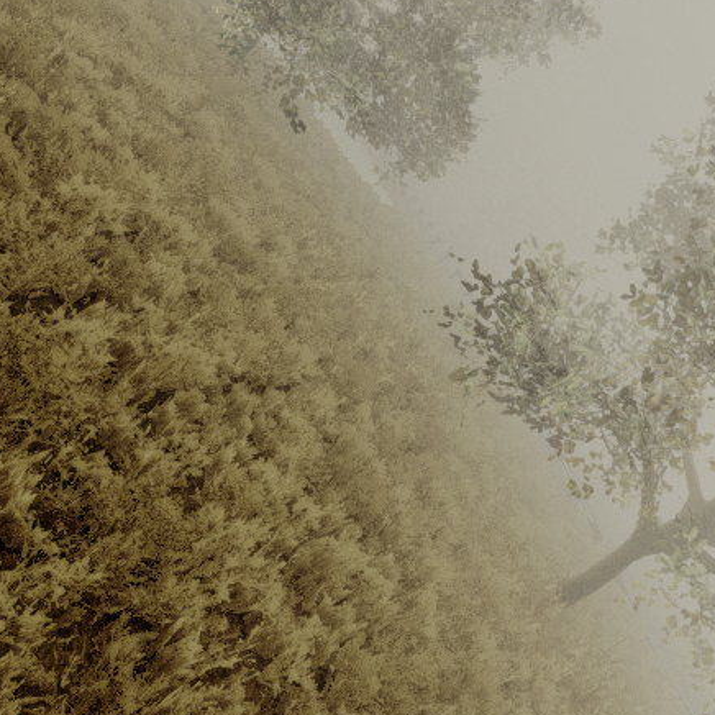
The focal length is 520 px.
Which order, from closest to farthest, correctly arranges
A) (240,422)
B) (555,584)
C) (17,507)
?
(17,507), (240,422), (555,584)

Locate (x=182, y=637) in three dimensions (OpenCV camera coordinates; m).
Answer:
(-1.11, 1.80, 3.62)

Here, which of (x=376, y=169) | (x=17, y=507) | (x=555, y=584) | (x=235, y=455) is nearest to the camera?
(x=17, y=507)

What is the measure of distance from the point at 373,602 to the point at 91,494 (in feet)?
9.97

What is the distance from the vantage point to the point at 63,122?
16.8 ft

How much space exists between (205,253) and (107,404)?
121 inches

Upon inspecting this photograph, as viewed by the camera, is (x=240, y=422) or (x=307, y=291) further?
(x=307, y=291)

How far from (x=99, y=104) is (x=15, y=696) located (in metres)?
6.59

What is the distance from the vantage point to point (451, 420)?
42.6ft

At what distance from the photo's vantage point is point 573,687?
835 centimetres

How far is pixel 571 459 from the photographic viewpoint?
7.54 metres

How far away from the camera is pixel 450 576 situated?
6.50 metres

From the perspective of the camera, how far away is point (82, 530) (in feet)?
12.0

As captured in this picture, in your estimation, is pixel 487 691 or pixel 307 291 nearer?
pixel 487 691

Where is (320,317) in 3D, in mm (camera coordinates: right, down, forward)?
(-563, -678, 8634)

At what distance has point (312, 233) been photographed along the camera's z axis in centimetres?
1016

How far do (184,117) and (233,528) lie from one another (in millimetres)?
7490

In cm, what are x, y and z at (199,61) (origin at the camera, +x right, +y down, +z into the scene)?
(-345, -658, 1165)

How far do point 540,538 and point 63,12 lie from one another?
44.1 feet

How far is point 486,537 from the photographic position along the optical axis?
9293mm

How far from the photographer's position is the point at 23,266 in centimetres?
397

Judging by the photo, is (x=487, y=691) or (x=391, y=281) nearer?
(x=487, y=691)
